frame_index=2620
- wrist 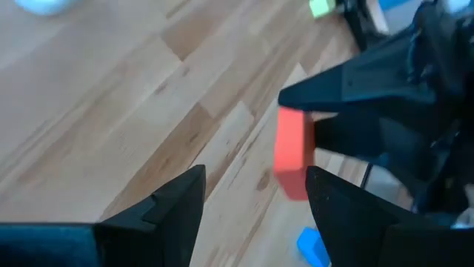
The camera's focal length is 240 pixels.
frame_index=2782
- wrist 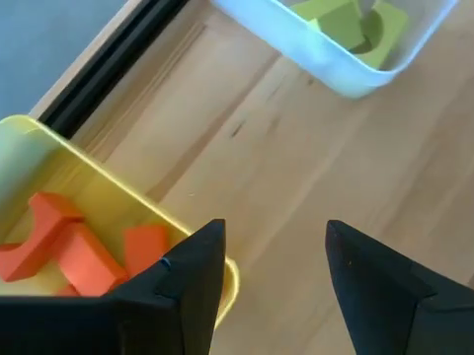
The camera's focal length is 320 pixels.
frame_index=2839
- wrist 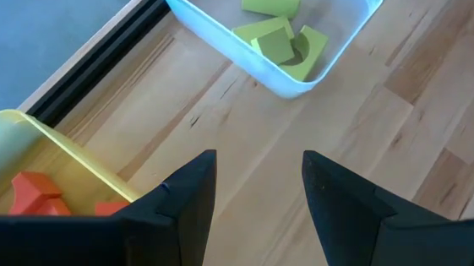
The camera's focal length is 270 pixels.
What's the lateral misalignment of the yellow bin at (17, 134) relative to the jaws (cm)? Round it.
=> Estimate: 21cm to the left.
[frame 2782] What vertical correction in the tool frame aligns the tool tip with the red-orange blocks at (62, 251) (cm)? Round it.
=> Should be 7cm down.
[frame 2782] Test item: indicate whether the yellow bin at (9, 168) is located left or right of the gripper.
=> Left.
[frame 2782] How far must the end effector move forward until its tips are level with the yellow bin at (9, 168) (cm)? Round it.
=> Roughly 12cm ahead of the tips.
